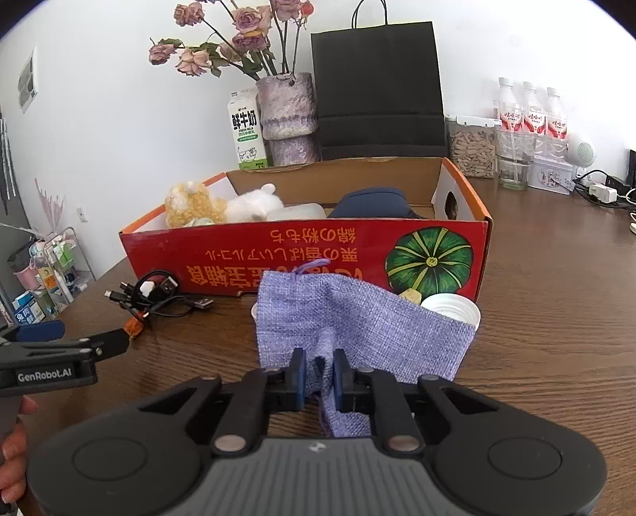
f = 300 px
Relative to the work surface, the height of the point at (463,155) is 1.9 in.
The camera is 5.5 in above the work surface.
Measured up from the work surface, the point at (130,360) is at 0.0 in.
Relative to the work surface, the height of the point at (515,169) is 1.5 in.
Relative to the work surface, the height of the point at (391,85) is 7.5 in.
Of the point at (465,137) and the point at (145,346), the point at (465,137) is higher.
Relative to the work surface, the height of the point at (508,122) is 4.9 in.
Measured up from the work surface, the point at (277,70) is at 10.2 in.
